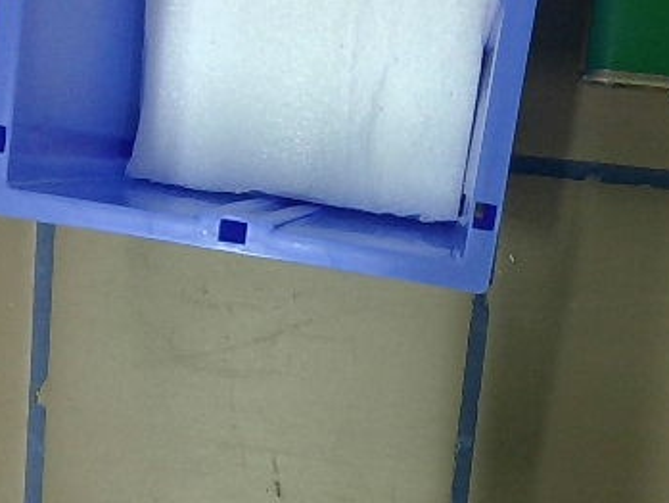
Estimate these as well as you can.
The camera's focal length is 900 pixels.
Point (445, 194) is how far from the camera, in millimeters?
Looks like 441 millimeters.
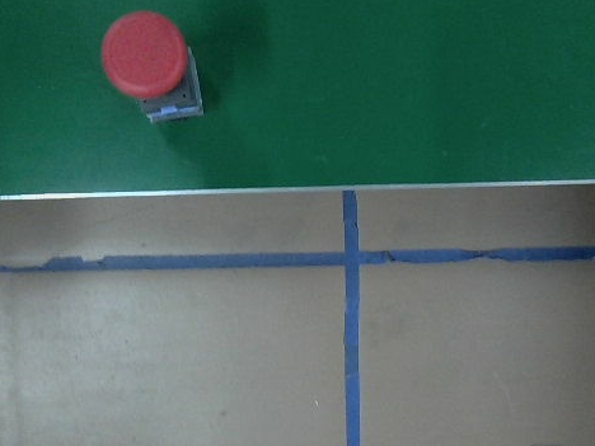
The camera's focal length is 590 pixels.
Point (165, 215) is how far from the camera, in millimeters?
Looks like 415 millimeters.
